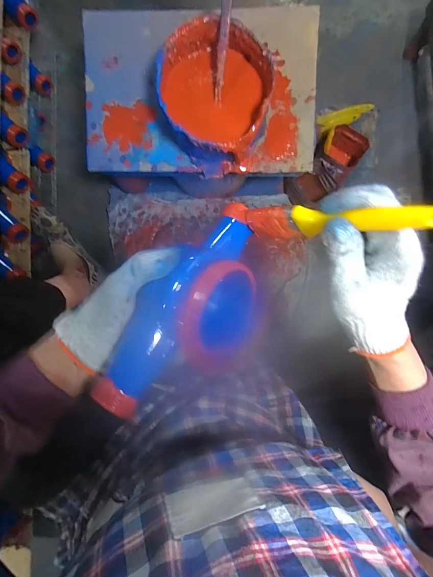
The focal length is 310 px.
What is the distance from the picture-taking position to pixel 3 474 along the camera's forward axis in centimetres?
26.4

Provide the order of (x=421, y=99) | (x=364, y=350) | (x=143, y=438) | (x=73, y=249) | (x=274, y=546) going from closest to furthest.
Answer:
(x=274, y=546), (x=364, y=350), (x=143, y=438), (x=73, y=249), (x=421, y=99)

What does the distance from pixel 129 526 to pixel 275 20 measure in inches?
25.69

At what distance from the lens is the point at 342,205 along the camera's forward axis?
0.231 meters

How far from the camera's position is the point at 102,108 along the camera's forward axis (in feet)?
1.650

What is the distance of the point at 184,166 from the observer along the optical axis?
51.6 cm

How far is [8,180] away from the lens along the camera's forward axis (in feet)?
1.974

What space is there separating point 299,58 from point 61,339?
1.774 ft

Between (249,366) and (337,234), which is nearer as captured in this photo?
(337,234)

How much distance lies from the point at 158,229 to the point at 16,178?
29.2cm

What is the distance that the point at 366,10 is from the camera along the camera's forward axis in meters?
0.768

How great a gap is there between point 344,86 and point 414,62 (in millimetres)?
160

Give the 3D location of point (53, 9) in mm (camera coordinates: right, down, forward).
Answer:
(-424, -725, 795)

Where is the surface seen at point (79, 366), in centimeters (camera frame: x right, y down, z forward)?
(-12.3, 7.0, 27.4)

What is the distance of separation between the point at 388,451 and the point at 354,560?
0.459 feet

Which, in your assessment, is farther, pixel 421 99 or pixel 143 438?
pixel 421 99

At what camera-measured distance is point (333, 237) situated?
0.773 feet

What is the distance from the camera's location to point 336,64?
2.544ft

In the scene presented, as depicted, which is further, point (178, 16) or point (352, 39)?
point (352, 39)

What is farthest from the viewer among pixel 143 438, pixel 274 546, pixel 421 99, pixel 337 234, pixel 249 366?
pixel 421 99

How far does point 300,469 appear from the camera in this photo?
9.50 inches

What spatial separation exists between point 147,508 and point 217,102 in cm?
49.7

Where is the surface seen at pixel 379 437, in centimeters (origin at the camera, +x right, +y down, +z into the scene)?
(15.4, 14.1, 28.8)
